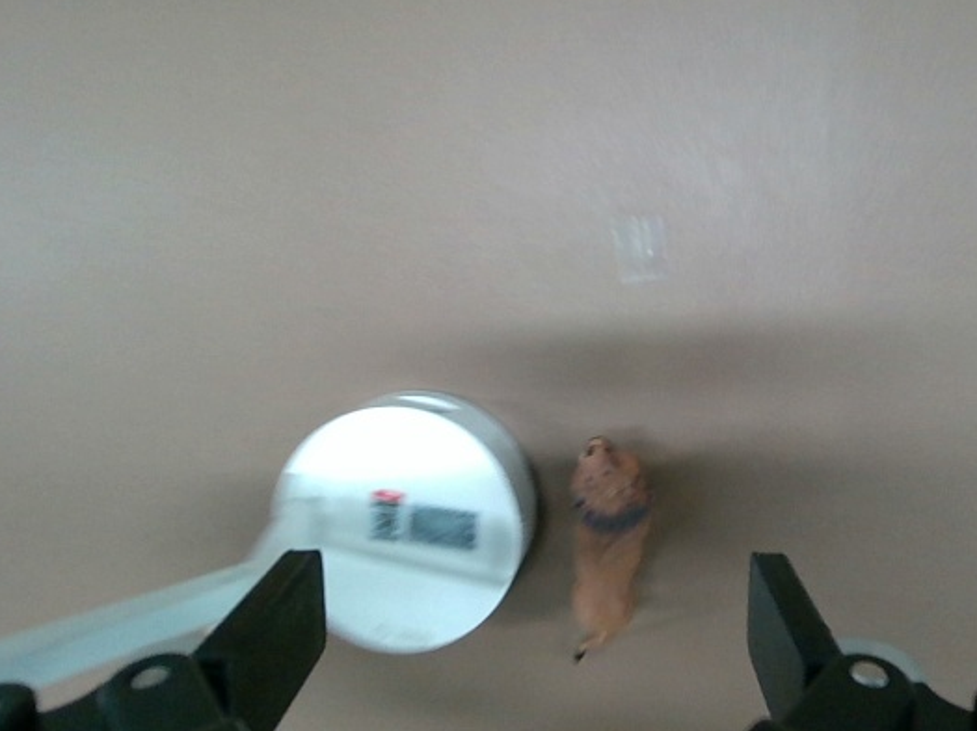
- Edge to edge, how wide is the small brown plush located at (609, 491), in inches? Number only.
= 1.1
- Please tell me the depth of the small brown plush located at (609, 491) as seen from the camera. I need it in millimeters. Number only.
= 281
